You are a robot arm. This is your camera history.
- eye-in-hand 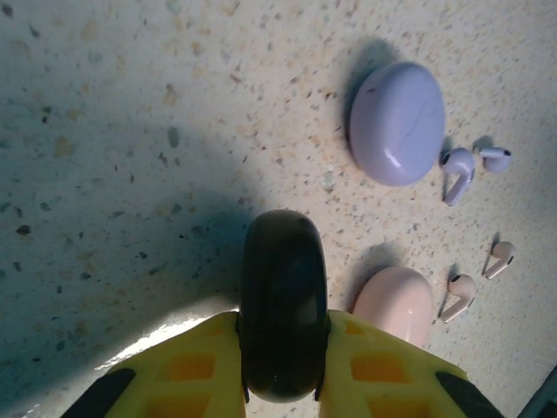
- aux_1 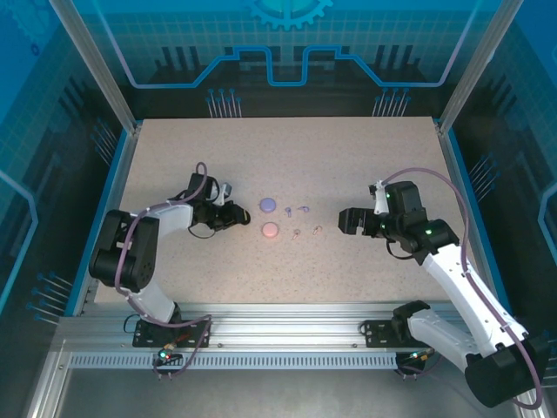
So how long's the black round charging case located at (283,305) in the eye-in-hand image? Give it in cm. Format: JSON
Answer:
{"value_cm": 4}
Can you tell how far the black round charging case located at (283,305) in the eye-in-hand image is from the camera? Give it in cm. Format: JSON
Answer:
{"value_cm": 7}
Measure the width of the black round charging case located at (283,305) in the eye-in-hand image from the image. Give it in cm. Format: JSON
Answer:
{"value_cm": 2}
